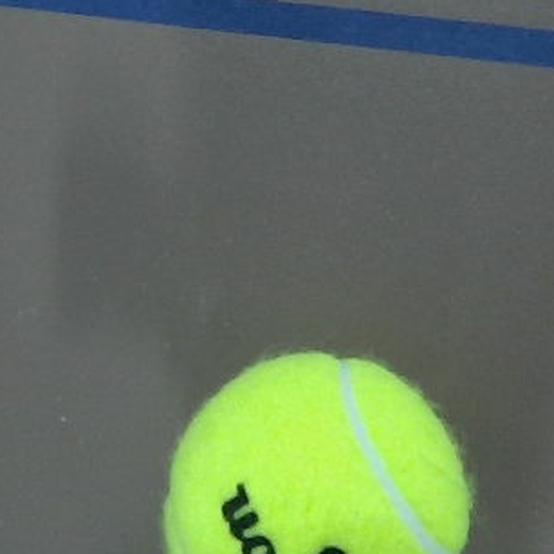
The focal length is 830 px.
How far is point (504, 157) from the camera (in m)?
0.23
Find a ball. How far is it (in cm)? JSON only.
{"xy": [318, 500], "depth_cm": 16.4}
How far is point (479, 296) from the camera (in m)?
0.23
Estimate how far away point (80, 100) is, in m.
0.23
